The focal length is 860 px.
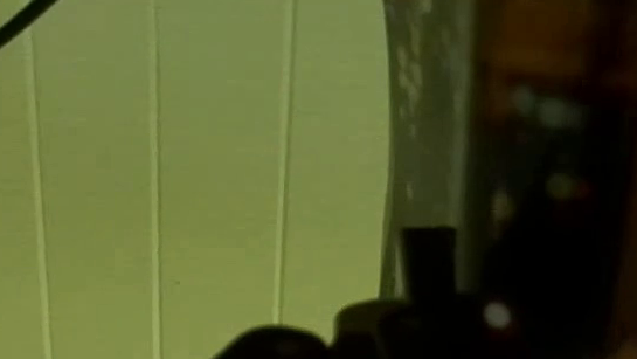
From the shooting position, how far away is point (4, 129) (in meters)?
0.545

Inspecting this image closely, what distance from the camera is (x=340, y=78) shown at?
46.0cm

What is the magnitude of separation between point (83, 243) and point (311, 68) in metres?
0.199

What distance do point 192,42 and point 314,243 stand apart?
134 mm

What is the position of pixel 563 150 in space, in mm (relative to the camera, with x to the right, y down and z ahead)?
(34, -4, 116)

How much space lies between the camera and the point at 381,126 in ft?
1.509

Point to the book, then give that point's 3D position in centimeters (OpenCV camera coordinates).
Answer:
(545, 129), at (3.2, -0.7, 11.8)

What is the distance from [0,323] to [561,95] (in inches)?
21.96

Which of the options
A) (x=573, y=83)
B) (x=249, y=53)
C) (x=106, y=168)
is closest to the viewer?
(x=573, y=83)

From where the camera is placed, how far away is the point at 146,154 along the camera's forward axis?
1.695 feet

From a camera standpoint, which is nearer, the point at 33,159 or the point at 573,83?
the point at 573,83

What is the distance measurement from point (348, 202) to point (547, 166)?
1.194 ft

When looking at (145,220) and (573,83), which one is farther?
(145,220)

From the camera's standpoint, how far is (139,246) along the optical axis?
541 mm

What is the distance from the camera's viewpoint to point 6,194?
562 millimetres

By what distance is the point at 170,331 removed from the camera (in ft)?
1.820

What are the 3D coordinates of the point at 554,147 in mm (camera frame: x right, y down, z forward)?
(33, -4, 118)

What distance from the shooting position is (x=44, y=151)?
0.541m
